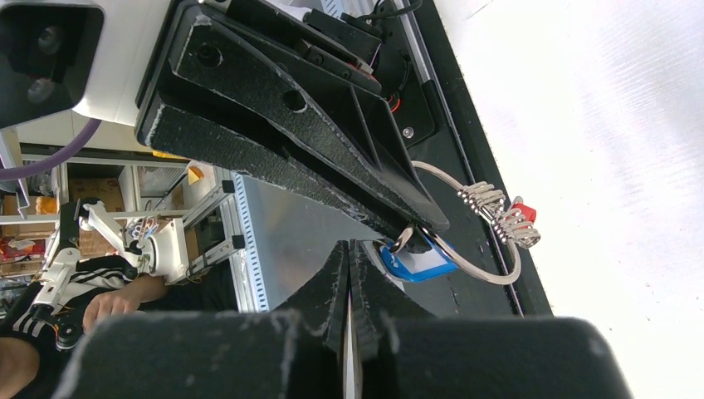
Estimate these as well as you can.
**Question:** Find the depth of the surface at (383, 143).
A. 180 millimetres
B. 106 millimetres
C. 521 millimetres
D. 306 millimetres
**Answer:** A

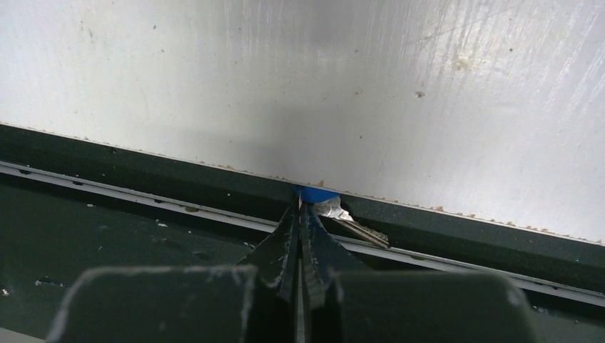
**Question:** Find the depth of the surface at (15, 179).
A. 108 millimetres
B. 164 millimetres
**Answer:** B

